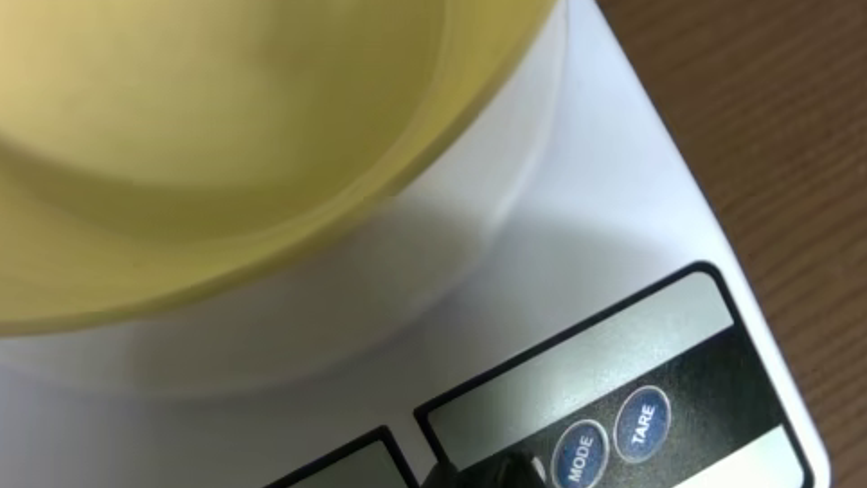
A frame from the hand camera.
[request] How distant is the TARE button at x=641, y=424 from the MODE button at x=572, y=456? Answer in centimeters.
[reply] Roughly 1.5 cm
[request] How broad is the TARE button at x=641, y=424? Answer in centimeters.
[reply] Roughly 1.1 cm
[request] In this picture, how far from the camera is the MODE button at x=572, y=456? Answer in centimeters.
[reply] Roughly 11.5 cm
